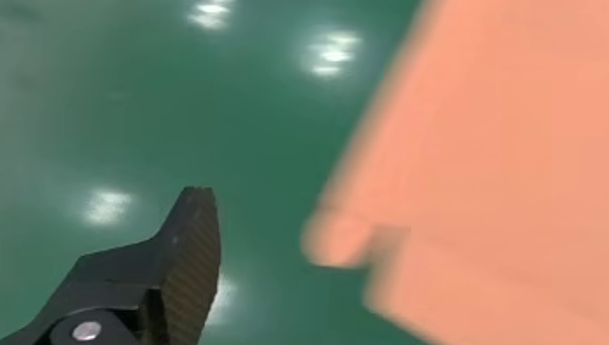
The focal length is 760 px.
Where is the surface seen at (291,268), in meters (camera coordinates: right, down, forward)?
(-0.007, 0.067, 0.535)

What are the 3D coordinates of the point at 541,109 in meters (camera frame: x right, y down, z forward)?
(0.128, -0.034, 0.397)

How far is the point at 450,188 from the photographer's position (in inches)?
16.64

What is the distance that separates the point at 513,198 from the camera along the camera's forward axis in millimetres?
397

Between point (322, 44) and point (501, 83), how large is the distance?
204mm

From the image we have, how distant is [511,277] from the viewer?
38.8 cm

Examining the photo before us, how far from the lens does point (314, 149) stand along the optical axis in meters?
0.558

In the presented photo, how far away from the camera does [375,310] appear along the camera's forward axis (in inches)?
18.47

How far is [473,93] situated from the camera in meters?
0.430

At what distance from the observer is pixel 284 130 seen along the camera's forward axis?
589 millimetres

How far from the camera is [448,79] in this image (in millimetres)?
446

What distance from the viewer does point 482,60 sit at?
43.4cm

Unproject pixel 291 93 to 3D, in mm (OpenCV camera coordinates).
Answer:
(-8, -61, 599)
